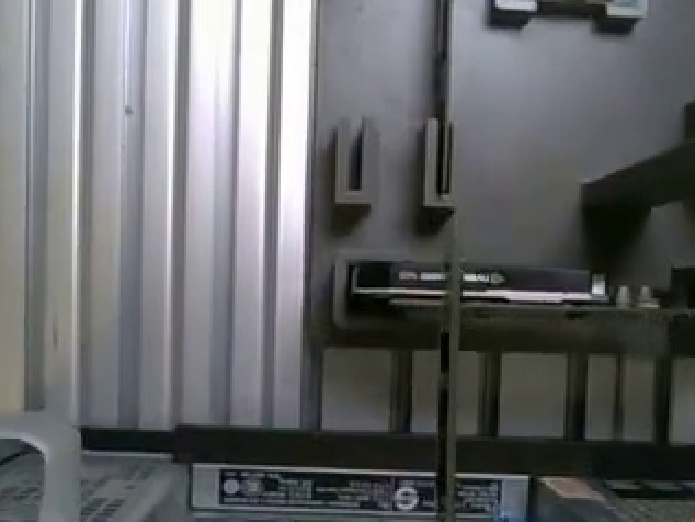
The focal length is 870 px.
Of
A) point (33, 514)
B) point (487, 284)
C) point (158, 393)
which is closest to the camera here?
point (33, 514)

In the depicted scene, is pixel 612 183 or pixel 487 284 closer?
pixel 487 284

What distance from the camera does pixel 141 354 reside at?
1.216ft

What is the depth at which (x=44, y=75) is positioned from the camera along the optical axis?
0.378 meters

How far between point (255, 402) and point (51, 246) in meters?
0.109

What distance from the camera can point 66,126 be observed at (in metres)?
0.377

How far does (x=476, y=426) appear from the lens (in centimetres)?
37.7

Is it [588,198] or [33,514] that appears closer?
[33,514]

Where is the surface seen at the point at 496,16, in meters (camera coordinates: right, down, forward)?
(0.063, -0.103, 0.378)

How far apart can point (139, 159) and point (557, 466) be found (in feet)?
0.728

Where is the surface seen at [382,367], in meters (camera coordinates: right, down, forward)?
(0.015, 0.047, 0.376)

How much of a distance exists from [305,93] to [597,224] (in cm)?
13.9

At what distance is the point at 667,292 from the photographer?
1.027ft

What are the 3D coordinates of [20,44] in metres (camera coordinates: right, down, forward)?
(-0.138, -0.090, 0.379)

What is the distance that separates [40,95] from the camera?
37.8 centimetres

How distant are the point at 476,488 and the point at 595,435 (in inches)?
2.49

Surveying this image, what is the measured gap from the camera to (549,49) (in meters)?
0.381

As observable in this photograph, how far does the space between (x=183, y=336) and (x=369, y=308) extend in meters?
0.088

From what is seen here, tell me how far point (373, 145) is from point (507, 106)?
61mm

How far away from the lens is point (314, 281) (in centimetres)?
37.5

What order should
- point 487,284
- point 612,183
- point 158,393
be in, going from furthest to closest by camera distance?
point 158,393 → point 612,183 → point 487,284

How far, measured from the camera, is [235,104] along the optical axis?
14.99 inches

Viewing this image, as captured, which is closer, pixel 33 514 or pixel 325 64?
pixel 33 514
